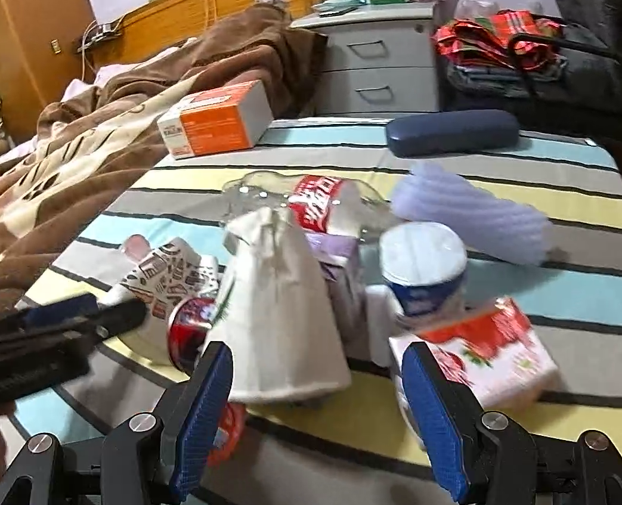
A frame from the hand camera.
Point (x=346, y=150) is how far from the camera, in cm?
39.2
How far does point (x=206, y=433) lie from the point of view of this shot, in cm?
8.3
how far is point (x=194, y=118) from point (x=206, y=433) in real life
[cm]
42.2
